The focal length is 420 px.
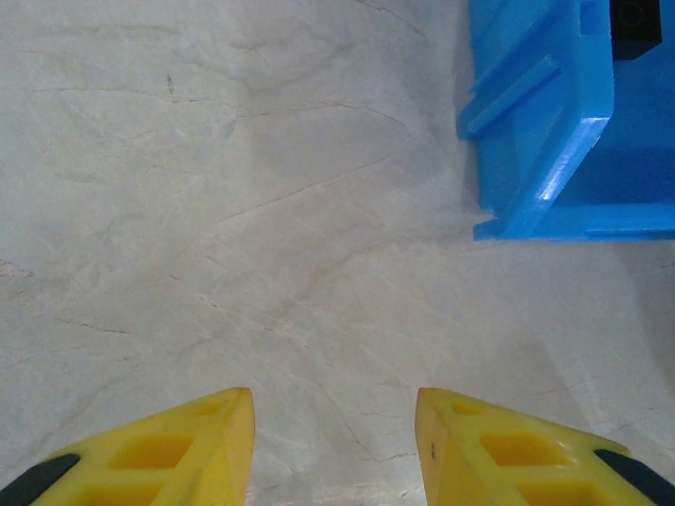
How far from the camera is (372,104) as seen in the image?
236mm

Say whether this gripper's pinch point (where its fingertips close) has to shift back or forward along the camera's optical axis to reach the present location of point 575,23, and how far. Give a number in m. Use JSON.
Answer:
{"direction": "forward", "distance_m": 0.036}

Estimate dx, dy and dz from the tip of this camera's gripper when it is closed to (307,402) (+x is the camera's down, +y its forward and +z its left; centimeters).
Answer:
(4.7, 13.8, 1.4)

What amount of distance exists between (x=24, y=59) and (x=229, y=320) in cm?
18.3

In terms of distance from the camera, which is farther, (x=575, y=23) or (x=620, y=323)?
(x=620, y=323)

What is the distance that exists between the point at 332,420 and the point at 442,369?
0.224 ft

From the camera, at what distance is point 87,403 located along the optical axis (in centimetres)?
22.4

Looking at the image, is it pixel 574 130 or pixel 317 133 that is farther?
pixel 317 133

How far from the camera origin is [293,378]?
0.230 m

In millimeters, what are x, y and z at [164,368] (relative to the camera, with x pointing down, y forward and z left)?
(63, 227, 92)

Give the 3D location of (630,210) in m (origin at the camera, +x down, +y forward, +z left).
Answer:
(-0.020, 0.186, -0.135)

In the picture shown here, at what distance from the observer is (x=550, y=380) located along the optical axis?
9.37 inches

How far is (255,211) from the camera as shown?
23.1cm

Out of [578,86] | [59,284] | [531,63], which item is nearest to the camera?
[578,86]

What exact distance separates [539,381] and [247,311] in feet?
0.565

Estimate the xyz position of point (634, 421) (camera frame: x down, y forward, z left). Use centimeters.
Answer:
(9.8, 24.0, -17.7)

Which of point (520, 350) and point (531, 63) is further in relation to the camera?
point (520, 350)

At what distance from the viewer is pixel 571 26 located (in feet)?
0.426

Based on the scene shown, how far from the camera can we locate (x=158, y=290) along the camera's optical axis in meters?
0.227

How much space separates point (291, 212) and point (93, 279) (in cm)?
11.5

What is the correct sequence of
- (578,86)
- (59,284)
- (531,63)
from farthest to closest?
(59,284) > (531,63) > (578,86)

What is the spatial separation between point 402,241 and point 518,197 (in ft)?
0.261

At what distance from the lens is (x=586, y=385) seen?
0.784ft

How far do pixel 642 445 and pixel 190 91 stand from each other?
0.331 m

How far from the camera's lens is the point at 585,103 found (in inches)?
4.97

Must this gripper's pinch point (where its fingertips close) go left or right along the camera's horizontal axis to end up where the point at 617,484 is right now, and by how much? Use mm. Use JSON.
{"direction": "right", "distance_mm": 37}

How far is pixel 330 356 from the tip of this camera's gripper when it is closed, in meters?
0.141
